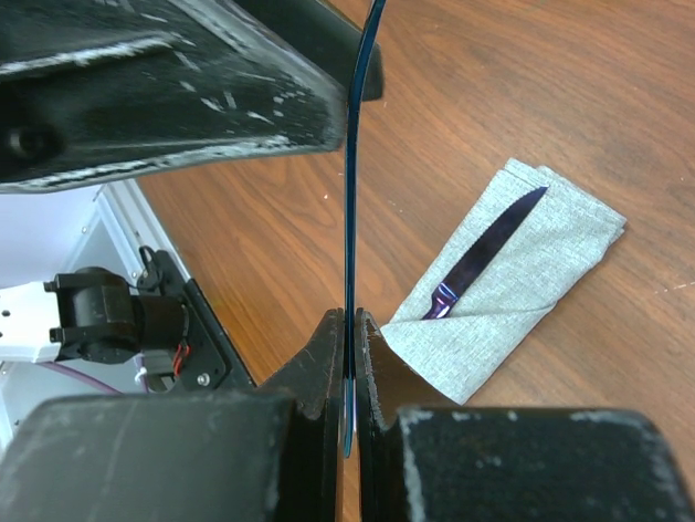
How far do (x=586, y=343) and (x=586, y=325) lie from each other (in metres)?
0.01

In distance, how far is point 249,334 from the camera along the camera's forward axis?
0.47 meters

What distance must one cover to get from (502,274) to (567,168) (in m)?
0.09

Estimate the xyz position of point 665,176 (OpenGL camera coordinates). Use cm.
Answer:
(20.8, 5.5, -27.8)

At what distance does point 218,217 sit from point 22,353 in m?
0.23

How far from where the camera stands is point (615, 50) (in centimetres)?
30.3

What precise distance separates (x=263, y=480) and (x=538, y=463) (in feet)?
0.07

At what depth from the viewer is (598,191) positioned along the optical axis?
0.30 meters

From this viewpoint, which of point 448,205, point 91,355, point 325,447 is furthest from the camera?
point 91,355

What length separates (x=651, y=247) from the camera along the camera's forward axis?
27.8 centimetres

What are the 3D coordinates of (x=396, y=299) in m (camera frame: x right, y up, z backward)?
(0.042, -0.033, -0.377)

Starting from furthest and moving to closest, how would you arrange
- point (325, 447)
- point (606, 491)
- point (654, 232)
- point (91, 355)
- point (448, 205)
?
point (91, 355) > point (448, 205) > point (654, 232) > point (325, 447) > point (606, 491)

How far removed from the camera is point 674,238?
0.891 feet

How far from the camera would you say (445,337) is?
321 millimetres

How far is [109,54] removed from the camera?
0.280 feet

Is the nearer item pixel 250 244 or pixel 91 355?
pixel 91 355

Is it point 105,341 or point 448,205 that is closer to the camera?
point 448,205

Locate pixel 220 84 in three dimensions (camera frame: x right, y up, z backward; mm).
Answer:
(-25, 35, -87)

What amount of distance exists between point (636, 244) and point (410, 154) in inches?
7.49

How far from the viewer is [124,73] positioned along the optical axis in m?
0.09

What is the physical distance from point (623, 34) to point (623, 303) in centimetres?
18.9

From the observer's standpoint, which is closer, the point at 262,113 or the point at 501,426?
the point at 501,426

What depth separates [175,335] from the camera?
19.46 inches
